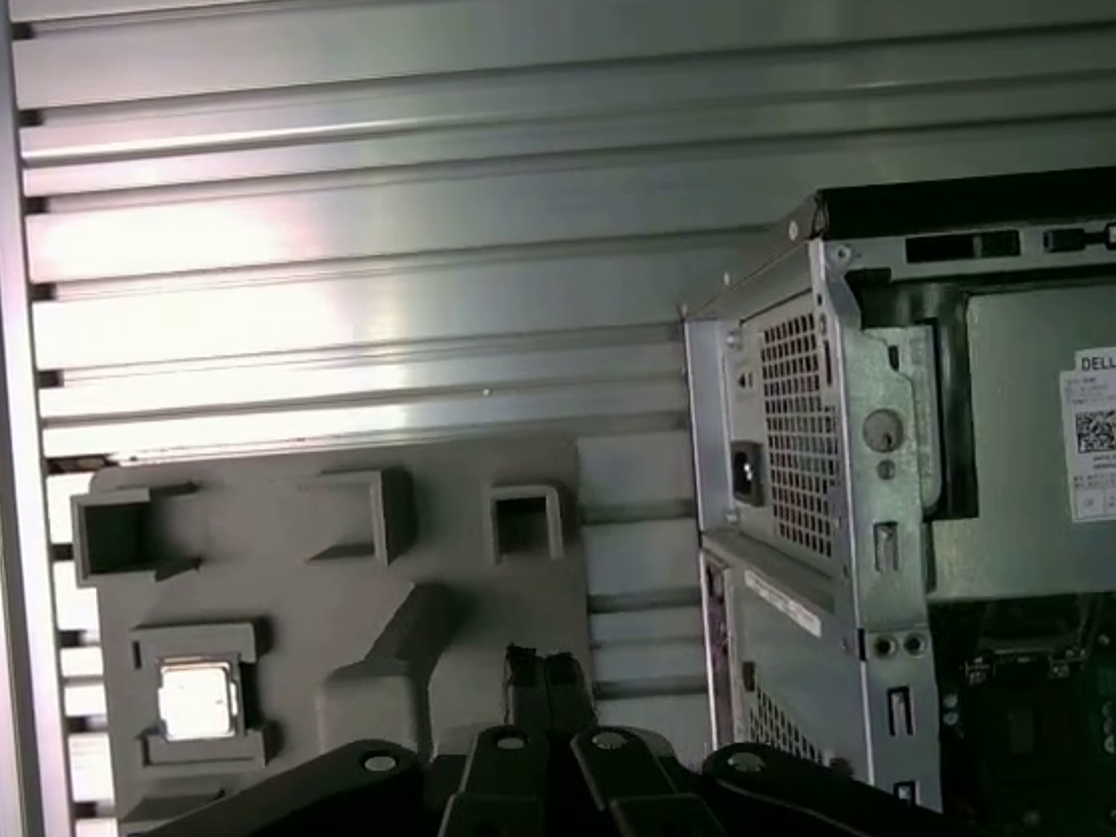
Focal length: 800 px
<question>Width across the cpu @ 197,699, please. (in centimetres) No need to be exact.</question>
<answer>3 centimetres.</answer>
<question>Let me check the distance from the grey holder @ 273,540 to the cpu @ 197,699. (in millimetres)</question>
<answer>74 millimetres.</answer>
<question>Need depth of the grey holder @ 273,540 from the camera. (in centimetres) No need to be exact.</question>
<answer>35 centimetres.</answer>
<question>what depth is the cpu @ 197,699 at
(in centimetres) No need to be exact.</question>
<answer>34 centimetres.</answer>
